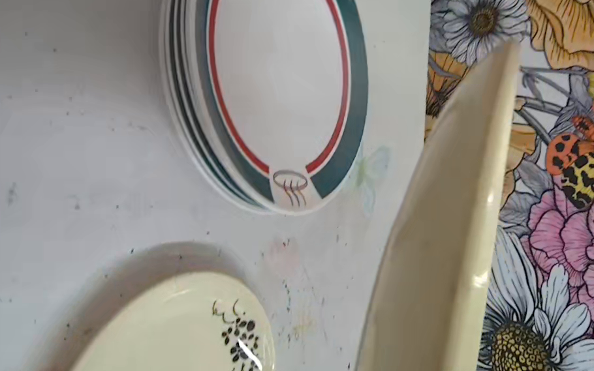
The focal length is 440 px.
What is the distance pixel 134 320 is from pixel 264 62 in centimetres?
15.7

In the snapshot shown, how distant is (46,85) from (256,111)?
107 mm

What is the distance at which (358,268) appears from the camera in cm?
44.3

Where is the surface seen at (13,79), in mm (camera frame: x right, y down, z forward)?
(-117, -42, 205)

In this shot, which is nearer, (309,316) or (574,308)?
(309,316)

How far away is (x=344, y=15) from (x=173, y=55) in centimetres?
15.8

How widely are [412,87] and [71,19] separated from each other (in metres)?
0.407

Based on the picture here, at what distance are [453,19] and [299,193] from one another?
465 mm

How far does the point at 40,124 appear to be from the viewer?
0.213 meters

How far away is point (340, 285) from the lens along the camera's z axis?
41.5cm

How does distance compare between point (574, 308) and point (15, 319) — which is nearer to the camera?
point (15, 319)

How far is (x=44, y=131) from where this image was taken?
215 millimetres

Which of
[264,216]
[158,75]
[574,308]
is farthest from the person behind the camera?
[574,308]

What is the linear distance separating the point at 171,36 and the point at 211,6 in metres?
0.027

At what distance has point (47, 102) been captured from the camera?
0.215m

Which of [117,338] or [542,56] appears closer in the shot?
[117,338]

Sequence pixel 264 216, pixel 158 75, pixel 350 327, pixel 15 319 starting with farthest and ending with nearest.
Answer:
1. pixel 350 327
2. pixel 264 216
3. pixel 158 75
4. pixel 15 319

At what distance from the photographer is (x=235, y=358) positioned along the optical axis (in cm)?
30.3

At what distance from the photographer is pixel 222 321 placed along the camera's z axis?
29.2 cm

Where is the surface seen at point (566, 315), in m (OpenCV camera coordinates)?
(0.347, 0.156, 0.522)

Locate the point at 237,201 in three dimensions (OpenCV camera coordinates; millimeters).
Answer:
(-37, 10, 300)

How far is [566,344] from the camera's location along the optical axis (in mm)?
521

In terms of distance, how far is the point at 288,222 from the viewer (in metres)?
0.353
